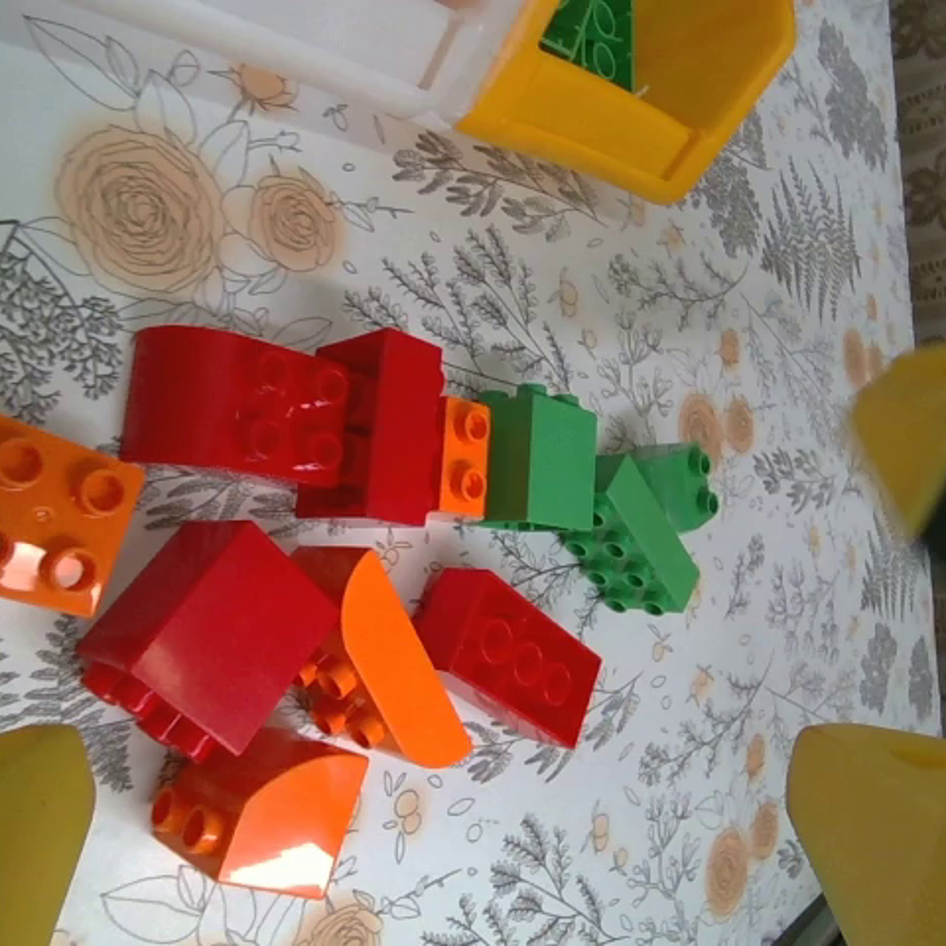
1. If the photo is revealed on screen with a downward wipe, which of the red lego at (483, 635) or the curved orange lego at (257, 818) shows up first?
the red lego
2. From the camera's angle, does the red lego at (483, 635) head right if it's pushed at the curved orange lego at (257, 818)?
no
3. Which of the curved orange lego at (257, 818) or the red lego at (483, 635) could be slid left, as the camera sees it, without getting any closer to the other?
the curved orange lego
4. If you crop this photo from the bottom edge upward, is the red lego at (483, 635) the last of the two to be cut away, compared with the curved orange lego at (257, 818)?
yes
